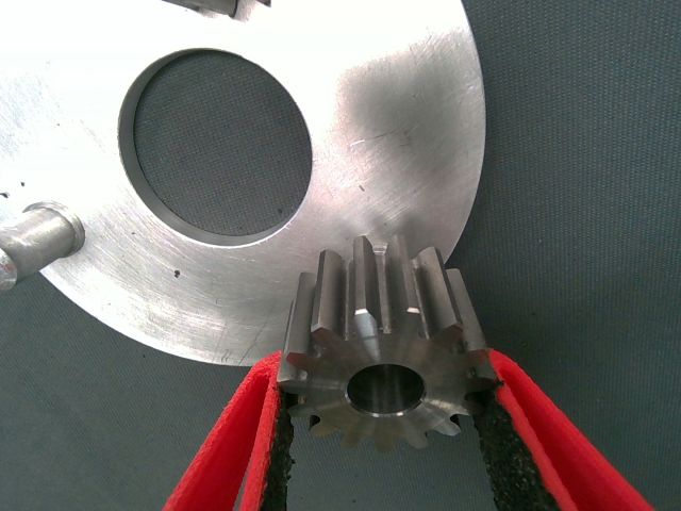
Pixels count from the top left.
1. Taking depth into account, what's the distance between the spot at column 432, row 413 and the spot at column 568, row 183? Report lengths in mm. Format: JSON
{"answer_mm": 74}
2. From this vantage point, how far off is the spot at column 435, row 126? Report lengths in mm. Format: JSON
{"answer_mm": 99}
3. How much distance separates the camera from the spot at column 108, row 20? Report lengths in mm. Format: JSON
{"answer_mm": 90}
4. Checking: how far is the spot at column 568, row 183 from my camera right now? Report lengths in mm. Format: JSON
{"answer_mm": 111}
